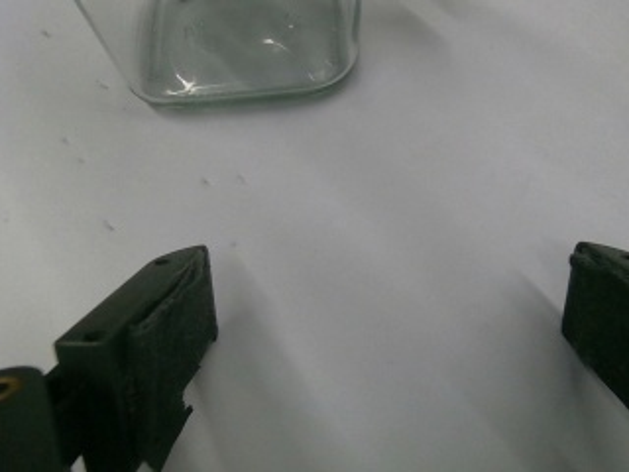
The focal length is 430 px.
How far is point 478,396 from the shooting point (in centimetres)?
9.4

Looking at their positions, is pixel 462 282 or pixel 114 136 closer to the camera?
pixel 462 282

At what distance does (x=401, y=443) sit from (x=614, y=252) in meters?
0.06

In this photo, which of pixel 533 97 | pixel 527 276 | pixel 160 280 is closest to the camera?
pixel 160 280

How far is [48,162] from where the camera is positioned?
131 mm

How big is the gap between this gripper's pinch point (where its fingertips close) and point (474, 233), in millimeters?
26

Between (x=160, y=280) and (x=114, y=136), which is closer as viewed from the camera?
(x=160, y=280)

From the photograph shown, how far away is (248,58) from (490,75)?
0.08m

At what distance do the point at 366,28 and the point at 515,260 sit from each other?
0.10 m

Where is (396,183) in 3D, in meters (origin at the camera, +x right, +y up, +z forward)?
(0.024, 0.015, 0.121)

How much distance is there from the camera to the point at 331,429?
93 millimetres

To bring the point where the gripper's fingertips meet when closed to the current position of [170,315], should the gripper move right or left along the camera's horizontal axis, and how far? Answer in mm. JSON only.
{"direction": "left", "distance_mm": 42}

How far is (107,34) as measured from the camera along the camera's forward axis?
0.484 feet

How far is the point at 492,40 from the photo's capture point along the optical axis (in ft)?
0.48

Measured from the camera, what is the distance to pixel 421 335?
0.333 feet

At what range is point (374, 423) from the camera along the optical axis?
3.67 inches

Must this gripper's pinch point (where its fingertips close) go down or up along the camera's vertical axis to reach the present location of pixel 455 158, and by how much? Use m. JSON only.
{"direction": "up", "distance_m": 0.030}

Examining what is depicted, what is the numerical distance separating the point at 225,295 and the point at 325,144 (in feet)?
0.17

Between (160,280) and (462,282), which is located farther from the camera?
(462,282)

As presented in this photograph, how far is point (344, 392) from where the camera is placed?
97 mm

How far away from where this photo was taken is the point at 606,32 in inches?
5.73

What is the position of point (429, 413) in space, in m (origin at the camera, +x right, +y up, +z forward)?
(0.026, -0.040, 0.093)

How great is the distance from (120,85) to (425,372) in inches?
5.09

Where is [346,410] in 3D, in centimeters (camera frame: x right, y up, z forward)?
(0.7, -3.9, 9.5)

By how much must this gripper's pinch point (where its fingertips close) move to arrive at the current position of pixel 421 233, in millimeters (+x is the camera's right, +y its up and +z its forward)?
(10, 7, 3)

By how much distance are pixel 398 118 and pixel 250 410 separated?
3.64 inches

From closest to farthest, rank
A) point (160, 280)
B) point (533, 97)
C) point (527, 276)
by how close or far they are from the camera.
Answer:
1. point (160, 280)
2. point (527, 276)
3. point (533, 97)
